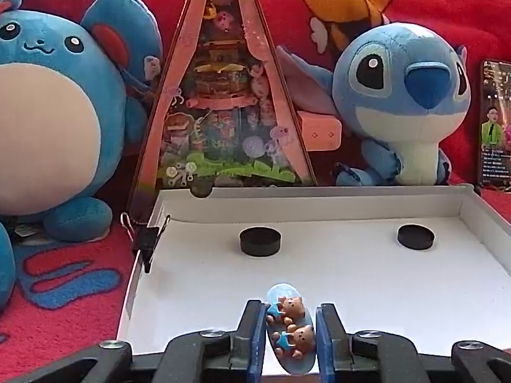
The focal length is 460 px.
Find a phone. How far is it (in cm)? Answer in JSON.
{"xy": [503, 132], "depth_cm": 54.0}
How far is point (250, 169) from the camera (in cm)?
41.9
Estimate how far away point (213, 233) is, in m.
0.395
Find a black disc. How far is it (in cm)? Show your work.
Position in the image: (260, 240)
Endpoints: (240, 241), (280, 241)
Apparent size = 280 − 240 = 40 px
True size ≈ 3.2 cm
Depth = focal length × true size ÷ apparent size = 460 × 3.2 ÷ 40 = 36.8 cm
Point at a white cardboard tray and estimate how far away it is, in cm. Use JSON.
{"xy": [482, 285], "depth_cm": 34.6}
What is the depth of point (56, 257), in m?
0.345
